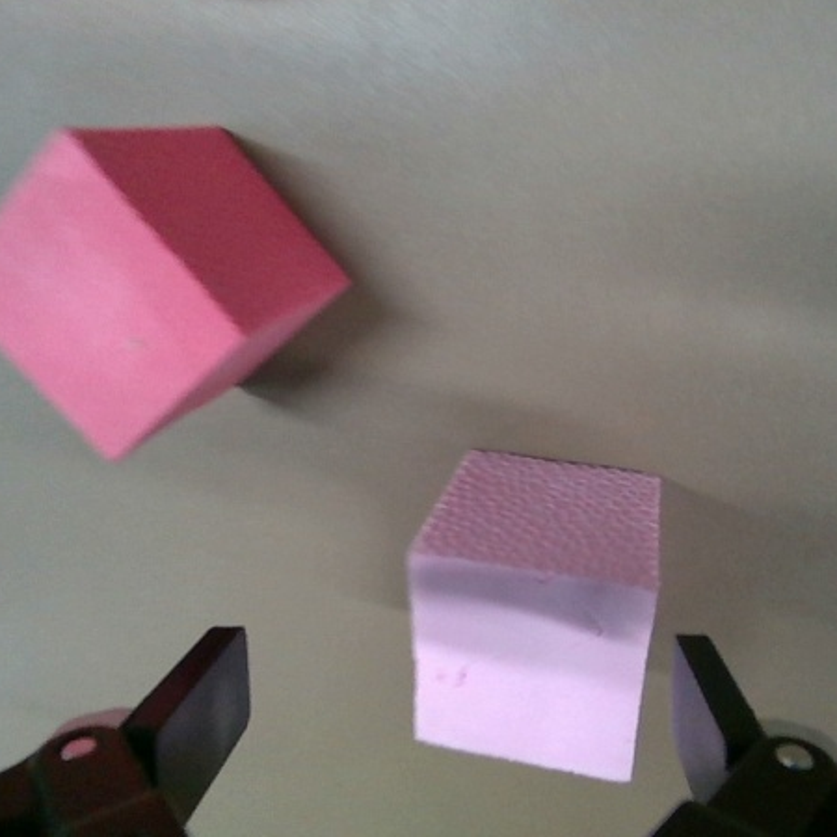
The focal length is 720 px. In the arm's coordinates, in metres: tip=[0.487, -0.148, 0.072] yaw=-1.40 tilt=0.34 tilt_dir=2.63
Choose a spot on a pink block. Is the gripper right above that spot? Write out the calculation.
Pink block: at (538, 642)
Going straight down, the gripper lands at: (479, 624)
Offset right in the picture ≈ 0.015 m
Offset up in the picture ≈ -0.003 m
Picture right, in the arm's axes = (cos(yaw), sin(yaw)) = (cos(-1.40), sin(-1.40)) = (0.170, -0.985)
Picture up, in the arm's axes = (-sin(yaw), cos(yaw)) = (0.985, 0.170)
Move = offset right × picture right + offset up × picture up = 0.015 × (0.170, -0.985) + (-0.003) × (0.985, 0.170) = (0.000, -0.015) m
New position = tip + move = (0.487, -0.148) + (0.000, -0.015) = (0.487, -0.163) m
Distance to move = √(0.000² + (-0.015)²) = 0.015 m
Lined up (within 0.02 m)? 0.015 < 0.02, so yes
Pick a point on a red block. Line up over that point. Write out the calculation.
Red block: at (140, 281)
Going straight down, the gripper lands at: (479, 624)
Offset right in the picture ≈ -0.078 m
Offset up in the picture ≈ 0.084 m
Picture right, in the arm's axes = (cos(yaw), sin(yaw)) = (cos(-1.40), sin(-1.40)) = (0.170, -0.985)
Picture up, in the arm's axes = (-sin(yaw), cos(yaw)) = (0.985, 0.170)
Move = offset right × picture right + offset up × picture up = -0.078 × (0.170, -0.985) + 0.084 × (0.985, 0.170) = (0.069, 0.091) m
New position = tip + move = (0.487, -0.148) + (0.069, 0.091) = (0.556, -0.057) m
Distance to move = √(0.069² + 0.091²) = 0.114 m
Lined up already (within 0.02 m)? 0.114 ≥ 0.02, so no
